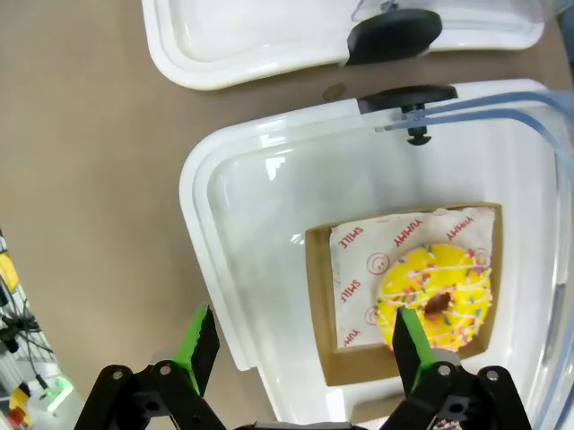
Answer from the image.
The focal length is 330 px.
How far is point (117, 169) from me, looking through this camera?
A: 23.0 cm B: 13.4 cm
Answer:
A: 23.0 cm
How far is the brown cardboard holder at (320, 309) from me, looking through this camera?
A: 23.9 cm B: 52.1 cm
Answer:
A: 23.9 cm
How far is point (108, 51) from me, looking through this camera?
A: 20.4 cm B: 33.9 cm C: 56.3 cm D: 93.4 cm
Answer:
A: 20.4 cm
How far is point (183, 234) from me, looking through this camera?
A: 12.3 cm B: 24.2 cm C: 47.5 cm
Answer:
B: 24.2 cm
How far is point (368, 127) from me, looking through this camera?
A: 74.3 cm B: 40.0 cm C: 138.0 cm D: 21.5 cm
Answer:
D: 21.5 cm
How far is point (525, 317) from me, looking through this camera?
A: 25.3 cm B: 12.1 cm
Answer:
A: 25.3 cm
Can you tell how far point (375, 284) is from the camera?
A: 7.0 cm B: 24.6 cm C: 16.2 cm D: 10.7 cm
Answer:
B: 24.6 cm
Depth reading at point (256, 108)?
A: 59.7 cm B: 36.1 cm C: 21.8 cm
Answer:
C: 21.8 cm
